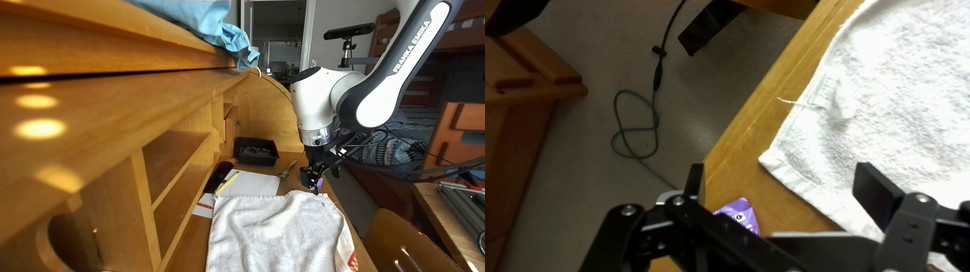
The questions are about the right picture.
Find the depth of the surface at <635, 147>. 1265 mm
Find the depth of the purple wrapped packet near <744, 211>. 225 mm
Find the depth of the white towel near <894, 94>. 172 mm
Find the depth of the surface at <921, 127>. 171 mm
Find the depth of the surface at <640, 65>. 1142 mm
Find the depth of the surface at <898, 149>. 179 mm
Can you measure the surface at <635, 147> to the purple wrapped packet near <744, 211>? 1129 mm
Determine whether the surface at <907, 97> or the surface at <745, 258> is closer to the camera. the surface at <745, 258>
